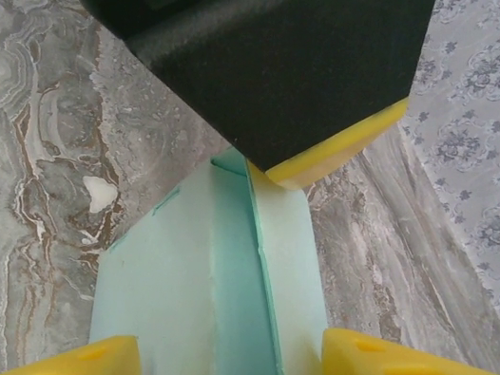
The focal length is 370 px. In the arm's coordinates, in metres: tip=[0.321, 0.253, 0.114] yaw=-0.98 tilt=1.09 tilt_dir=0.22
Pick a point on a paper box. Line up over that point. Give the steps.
Paper box: pixel (195, 304)
Spot straight below the gripper: (228, 349)
Offset right in the picture: about -0.006 m
Offset up in the picture: about 0.012 m
Picture right, in the arm's axes = (cos(yaw), sin(yaw)) = (cos(-0.98), sin(-0.98)) = (0.557, -0.830)
Picture up, in the arm's axes = (-sin(yaw), cos(yaw)) = (0.830, 0.557)
Move = offset right * picture right + offset up * picture up = -0.006 * (0.557, -0.830) + 0.012 * (0.830, 0.557) = (0.007, 0.012) m
New position = tip + move = (0.321, 0.253) + (0.007, 0.012) = (0.328, 0.265) m
Distance to move = sqrt(0.007^2 + 0.012^2) = 0.014 m
Lined up already (within 0.02 m)? 0.014 < 0.02, so yes
